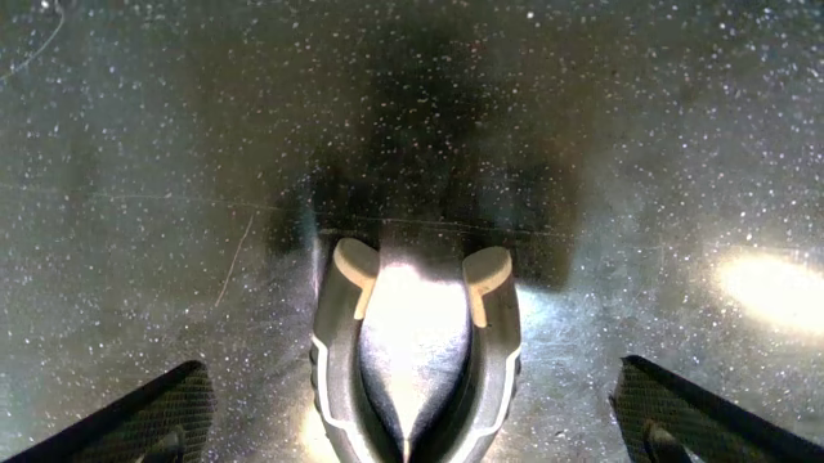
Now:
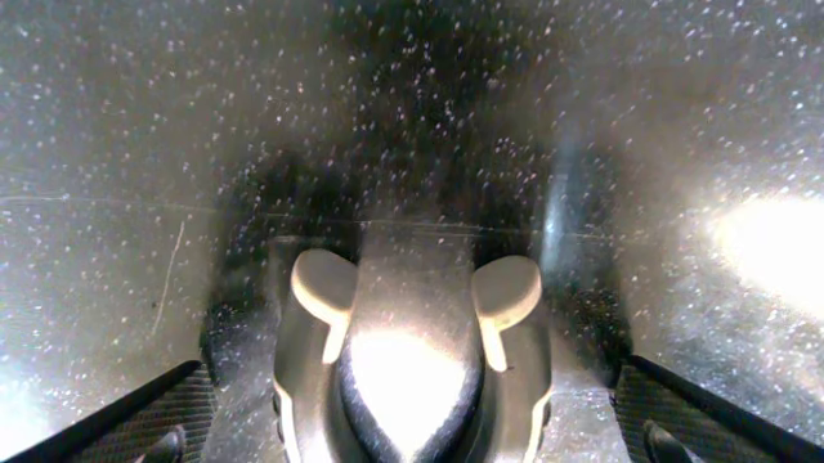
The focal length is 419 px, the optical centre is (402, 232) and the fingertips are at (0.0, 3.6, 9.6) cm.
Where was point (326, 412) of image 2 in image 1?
[351, 363]
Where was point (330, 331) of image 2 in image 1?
[361, 293]
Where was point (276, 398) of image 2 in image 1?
[313, 351]
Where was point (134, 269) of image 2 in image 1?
[210, 252]
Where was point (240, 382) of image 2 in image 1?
[279, 348]
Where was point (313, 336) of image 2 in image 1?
[348, 297]
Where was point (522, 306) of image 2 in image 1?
[497, 277]
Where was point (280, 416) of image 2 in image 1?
[315, 365]
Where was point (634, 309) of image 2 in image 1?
[583, 292]
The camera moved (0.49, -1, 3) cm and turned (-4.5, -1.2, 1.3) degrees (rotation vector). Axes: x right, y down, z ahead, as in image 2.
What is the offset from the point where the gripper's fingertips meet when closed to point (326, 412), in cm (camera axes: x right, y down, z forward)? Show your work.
In image 1: (351, 363)
Lens distortion: small
Corrected for the turn = (351, 363) rotated by (4.5, 1.2, -1.3) degrees = (363, 328)
Shift in y = 328 − 412 = -84 px
Pixels from centre = 328 − 232 = 96 px
Depth = (focal length × move down − pixels from centre × move ahead) / shift = (419 × (-1) − 96 × 3) / (-84) = (-419 − 288) / (-84) = -707 / (-84) = 8.4 cm
Right of the camera = (x − centre x) × depth / focal length = (326 − 402) × 8.4 / 419 = -1.5 cm
Down from the camera = (y − centre y) × depth / focal length = (412 − 232) × 8.4 / 419 = 3.6 cm
From the fingertips = (right, down, depth) − fingertips = (-1.5, 3.6, 8.4) − (0.0, 3.6, 9.6) = (-1.5, 0.0, -1.2) cm
Would closing now pinch that exact spot? yes
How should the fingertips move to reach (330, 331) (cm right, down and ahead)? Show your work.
In image 1: (361, 293)
Lens distortion: small
Corrected for the turn = (361, 293) rotated by (4.5, 1.2, -1.3) degrees = (371, 260)
Shift in y = 260 − 331 = -71 px
Pixels from centre = 260 − 232 = 28 px
Depth = (focal length × move down − pixels from centre × move ahead) / shift = (419 × (-1) − 28 × 3) / (-71) = (-419 − 84) / (-71) = -503 / (-71) = 7.1 cm
Right of the camera = (x − centre x) × depth / focal length = (330 − 402) × 7.1 / 419 = -1.2 cm
Down from the camera = (y − centre y) × depth / focal length = (331 − 232) × 7.1 / 419 = 1.7 cm
From the fingertips = (right, down, depth) − fingertips = (-1.2, 1.7, 7.1) − (0.0, 3.6, 9.6) = (-1.2, -1.9, -2.5) cm
Would closing now pinch that exact spot? no
